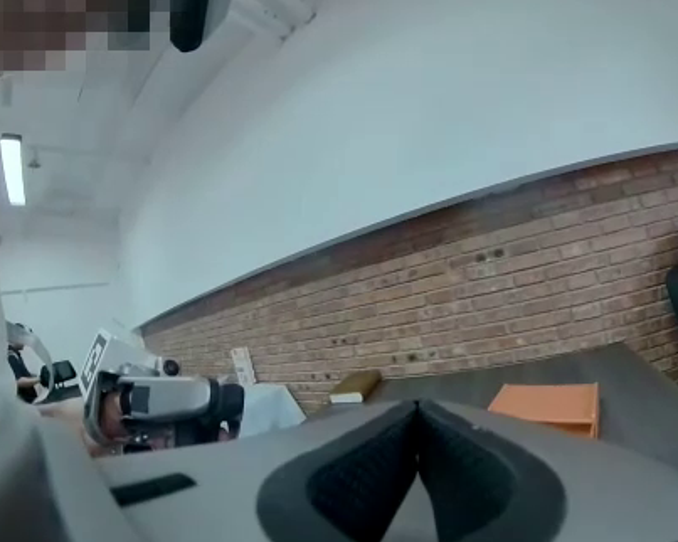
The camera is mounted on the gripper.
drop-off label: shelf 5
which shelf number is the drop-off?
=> The drop-off is shelf 5.
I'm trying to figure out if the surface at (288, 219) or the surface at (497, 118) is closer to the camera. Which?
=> the surface at (497, 118)
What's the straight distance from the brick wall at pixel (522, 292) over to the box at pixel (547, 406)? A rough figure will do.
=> roughly 0.48 m
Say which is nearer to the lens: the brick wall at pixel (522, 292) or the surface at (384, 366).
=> the brick wall at pixel (522, 292)
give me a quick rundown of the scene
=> Tilted wrist-cam view over a grey table, with dark gripper fingers at the bottom and an orange box-like item on the right. There's a brown and white item near the back edge, and what looks like robot hardware on the left. Behind it all is a wall that's brick below and white above, with a lit ceiling light at upper left.
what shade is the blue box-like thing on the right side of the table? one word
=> Orange
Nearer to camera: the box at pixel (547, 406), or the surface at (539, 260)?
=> the box at pixel (547, 406)
